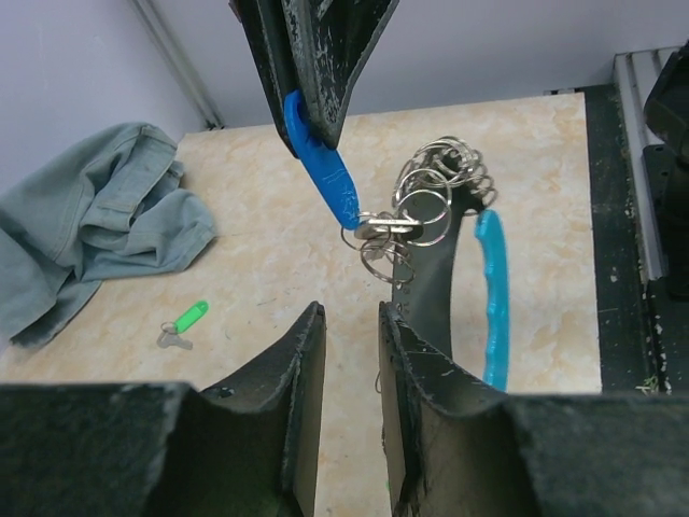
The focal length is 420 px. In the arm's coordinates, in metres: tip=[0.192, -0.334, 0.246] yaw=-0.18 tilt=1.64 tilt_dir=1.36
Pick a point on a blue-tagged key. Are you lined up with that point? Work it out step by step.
Blue-tagged key: at (324, 164)
Going straight down, the gripper lands at: (454, 495)
Error right in the image ~ 0.010 m, after correcting for the viewing angle (in raw pixels, the point is left of the landing spot)
Error up in the image ~ 0.014 m
Image right, in the arm's axes = (cos(yaw), sin(yaw)) = (cos(-0.18), sin(-0.18)) = (0.984, -0.179)
Image up, in the arm's axes = (-sin(yaw), cos(yaw)) = (0.179, 0.984)
Move = error right * image right + error up * image up = 0.010 * (0.984, -0.179) + 0.014 * (0.179, 0.984) = (0.012, 0.012) m
New position = tip + move = (0.192, -0.334) + (0.012, 0.012) = (0.204, -0.322) m
Length of the move = sqrt(0.012**2 + 0.012**2) = 0.017 m
Lined up (within 0.02 m)? 0.017 < 0.02, so yes
